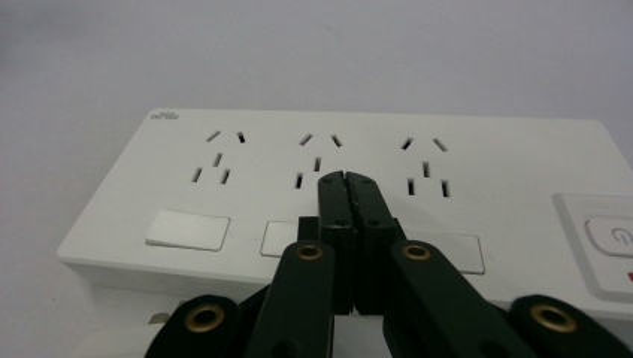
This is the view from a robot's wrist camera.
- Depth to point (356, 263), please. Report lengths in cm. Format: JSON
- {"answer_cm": 7.9}
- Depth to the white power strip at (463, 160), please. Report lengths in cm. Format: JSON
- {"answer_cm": 13.0}
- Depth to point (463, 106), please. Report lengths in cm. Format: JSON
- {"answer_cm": 18.5}
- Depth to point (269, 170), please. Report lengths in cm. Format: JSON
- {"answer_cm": 13.4}
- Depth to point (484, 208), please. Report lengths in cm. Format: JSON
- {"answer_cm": 11.5}
